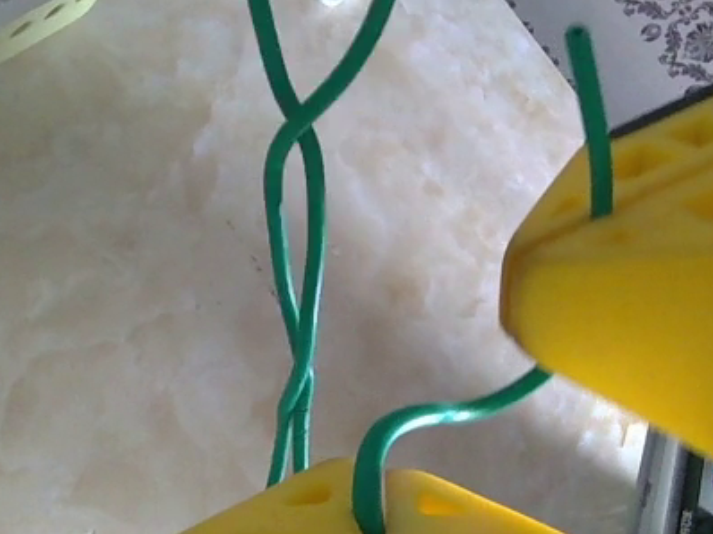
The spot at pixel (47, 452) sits 20 centimeters from the camera.
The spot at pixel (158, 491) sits 22 centimeters from the camera.
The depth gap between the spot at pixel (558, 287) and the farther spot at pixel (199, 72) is 20 centimeters.
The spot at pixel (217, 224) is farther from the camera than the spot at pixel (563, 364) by 17 centimeters.
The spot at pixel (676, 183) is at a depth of 10 centimeters.
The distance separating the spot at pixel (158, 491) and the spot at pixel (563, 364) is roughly 16 centimeters.
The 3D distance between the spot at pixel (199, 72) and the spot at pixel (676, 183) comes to 23 centimeters.
